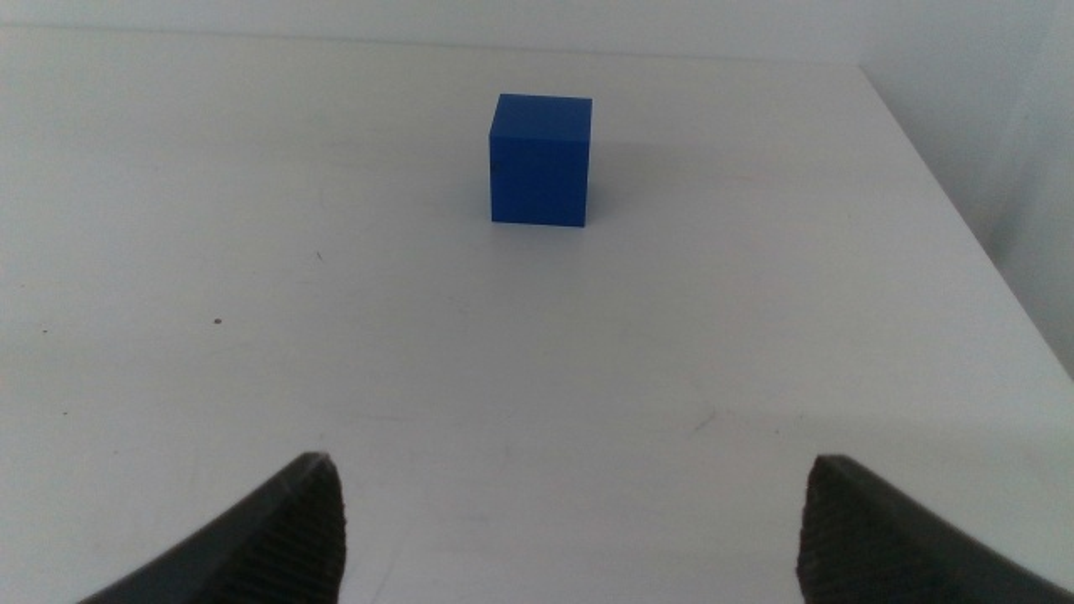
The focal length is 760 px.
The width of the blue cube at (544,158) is 0.05 metres.
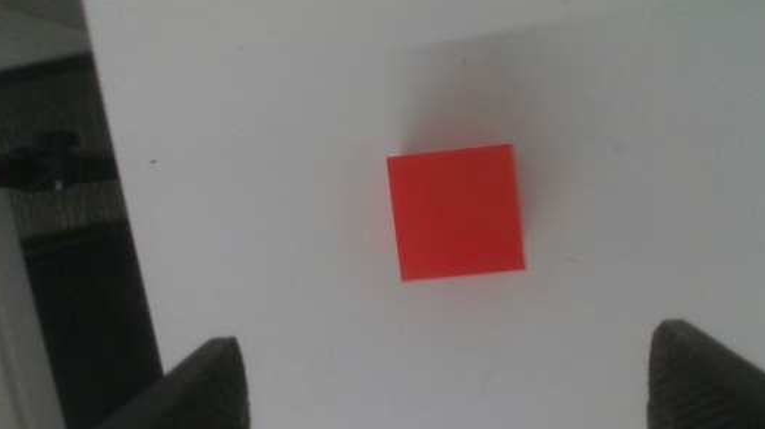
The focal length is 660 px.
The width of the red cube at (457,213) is 0.05 metres.
